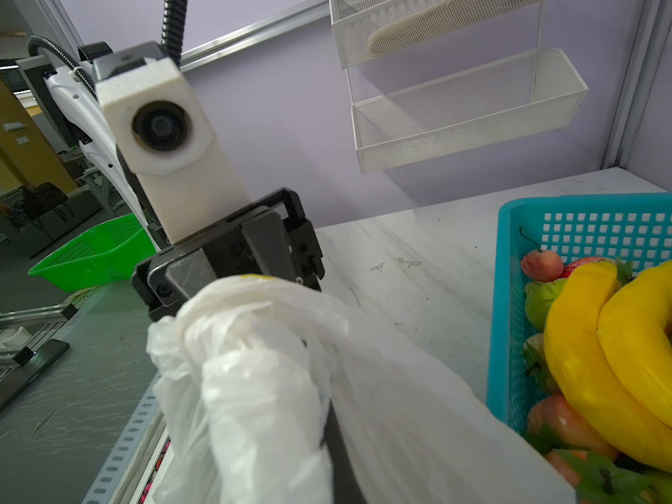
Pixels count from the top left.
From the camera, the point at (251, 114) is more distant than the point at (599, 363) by 357 mm.
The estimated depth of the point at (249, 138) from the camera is 625 mm.
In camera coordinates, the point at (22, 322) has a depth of 647 mm.
